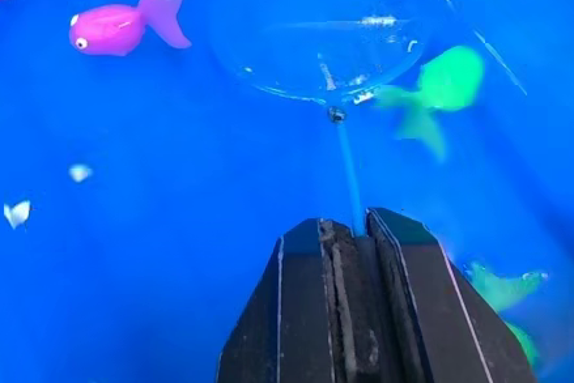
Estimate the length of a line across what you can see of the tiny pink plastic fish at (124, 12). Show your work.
Real size ≈ 3.6 cm
Edges: (72, 19), (180, 5)
Apparent size = √((180 − 72)² + (19 − 5)²) = 109 px
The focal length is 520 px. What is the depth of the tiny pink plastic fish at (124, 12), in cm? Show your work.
Depth = focal length × real size / apparent size = 520 × 3.6 / 109 = 17.2 cm
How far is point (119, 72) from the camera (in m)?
0.18
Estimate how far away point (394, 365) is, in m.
0.06
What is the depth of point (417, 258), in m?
0.07
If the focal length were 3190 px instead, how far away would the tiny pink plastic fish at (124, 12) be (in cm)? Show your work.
Depth = focal length × real size / apparent size = 3190 × 3.6 / 109 = 105.4 cm
